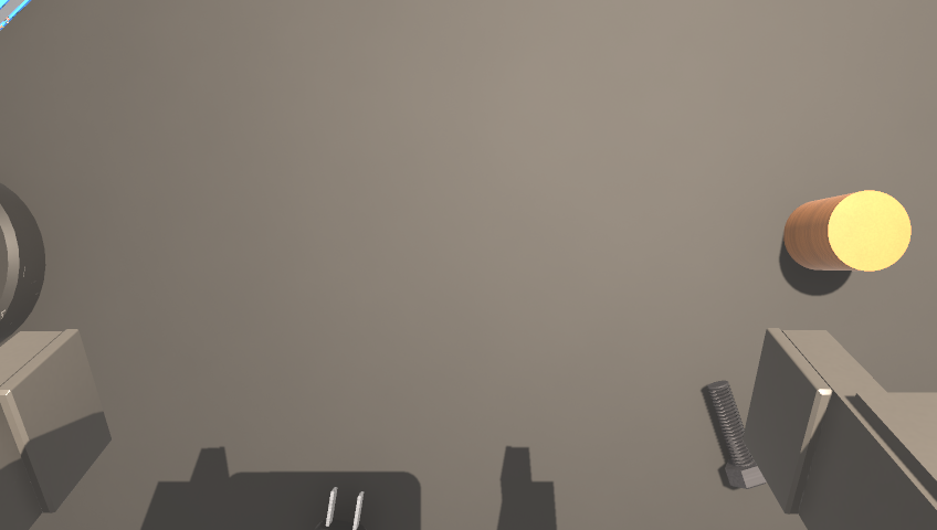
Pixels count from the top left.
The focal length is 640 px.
1. For a student exercise: find the displacement, in the gripper frame, from the fingertips to point (766, 518). In meters, please. Roughly is fine.
0.14 m to the right, 0.17 m down and 0.14 m forward.
2. From what the wrist cam shows, up or down to be dead-on the bolt near (733, 433)?
Down, as the camera sees it.
3. How far in front of the end effector tip, along its axis, is the cylinder near (849, 232) (meters)? Roughly is fine.
0.15 m along the approach axis.
4. how far ahead along the gripper direction is the bolt near (733, 433)
In meters, please. Roughly is fine.
It's 0.14 m.
5. how far is point (286, 284) away from the gripper tips
In meters, please. Roughly is fine.
I'd put it at 0.22 m.
